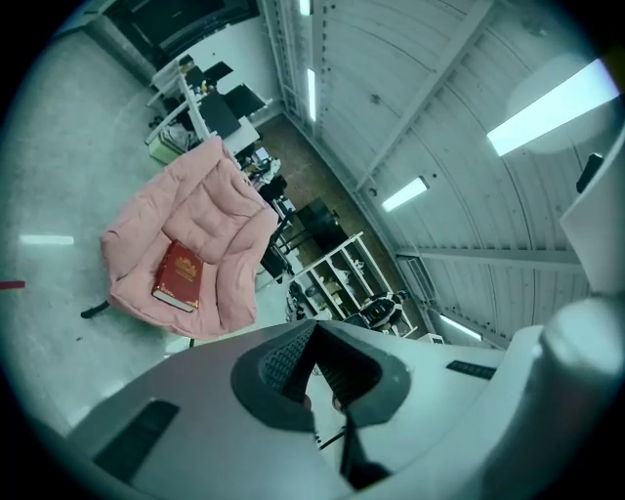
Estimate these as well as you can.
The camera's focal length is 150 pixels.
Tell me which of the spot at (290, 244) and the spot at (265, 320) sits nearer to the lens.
The spot at (265, 320).

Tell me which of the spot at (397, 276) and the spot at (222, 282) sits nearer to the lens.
The spot at (222, 282).

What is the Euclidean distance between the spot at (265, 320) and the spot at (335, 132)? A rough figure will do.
4.0 m.

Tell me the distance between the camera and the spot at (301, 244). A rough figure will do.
3.5 m.

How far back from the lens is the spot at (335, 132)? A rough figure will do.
2.9 m.

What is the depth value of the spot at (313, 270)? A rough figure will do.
3.3 m.

